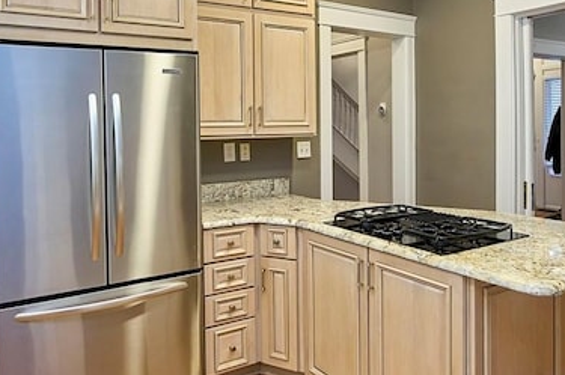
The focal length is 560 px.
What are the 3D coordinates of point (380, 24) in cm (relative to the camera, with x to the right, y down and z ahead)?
(71, -118, 413)

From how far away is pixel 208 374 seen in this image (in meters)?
2.79

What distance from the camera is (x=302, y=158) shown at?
3.80 metres

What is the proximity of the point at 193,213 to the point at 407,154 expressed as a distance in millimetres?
2272

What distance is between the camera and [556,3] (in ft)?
11.1

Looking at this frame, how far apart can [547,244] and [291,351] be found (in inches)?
56.0

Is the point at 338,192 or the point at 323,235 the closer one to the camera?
the point at 323,235

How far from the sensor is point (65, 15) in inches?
93.5

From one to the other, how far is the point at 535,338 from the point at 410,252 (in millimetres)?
568

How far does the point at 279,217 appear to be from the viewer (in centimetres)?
283

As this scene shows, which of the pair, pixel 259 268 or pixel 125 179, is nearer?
pixel 125 179

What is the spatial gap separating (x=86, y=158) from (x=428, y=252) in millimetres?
1402

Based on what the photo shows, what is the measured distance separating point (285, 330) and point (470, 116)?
2136 millimetres

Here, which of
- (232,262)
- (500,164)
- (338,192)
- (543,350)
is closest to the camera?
(543,350)

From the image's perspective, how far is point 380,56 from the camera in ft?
15.2

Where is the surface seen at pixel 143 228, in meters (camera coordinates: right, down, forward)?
(-0.60, 0.18, 2.46)

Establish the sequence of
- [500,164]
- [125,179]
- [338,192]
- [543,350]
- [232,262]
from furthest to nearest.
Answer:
1. [338,192]
2. [500,164]
3. [232,262]
4. [125,179]
5. [543,350]

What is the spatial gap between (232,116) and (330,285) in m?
1.17

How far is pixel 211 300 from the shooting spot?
2.79 meters

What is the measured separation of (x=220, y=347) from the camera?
2.83m

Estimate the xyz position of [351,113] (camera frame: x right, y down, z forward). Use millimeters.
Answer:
(846, -892, 6858)

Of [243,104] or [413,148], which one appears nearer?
[243,104]

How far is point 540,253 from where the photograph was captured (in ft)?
5.89
